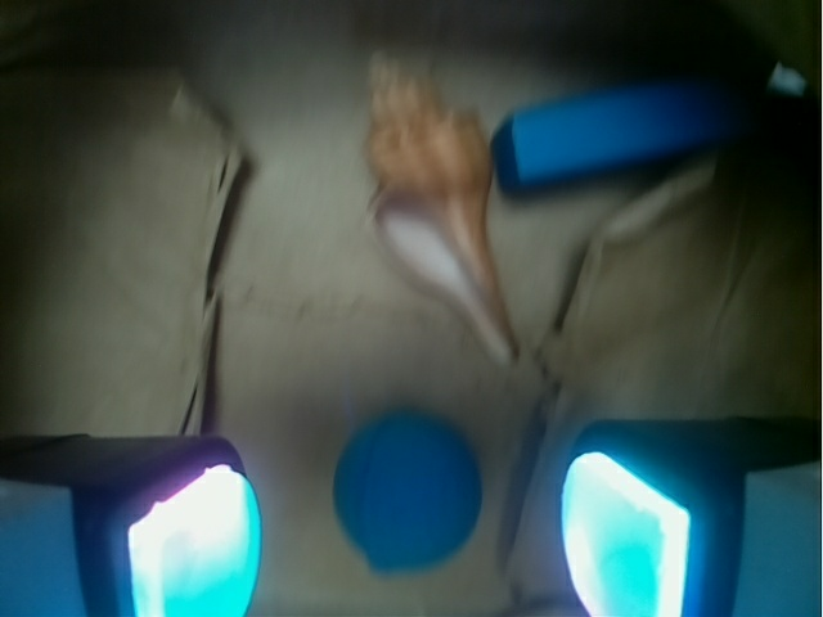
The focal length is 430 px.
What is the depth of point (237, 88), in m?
0.11
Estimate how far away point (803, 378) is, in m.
0.12
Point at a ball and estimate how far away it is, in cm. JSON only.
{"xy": [408, 489], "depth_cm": 10.4}
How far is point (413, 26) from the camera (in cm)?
10.8
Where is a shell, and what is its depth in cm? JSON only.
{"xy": [437, 212], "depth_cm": 10.3}
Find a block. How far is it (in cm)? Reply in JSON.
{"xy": [617, 130], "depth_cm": 9.4}
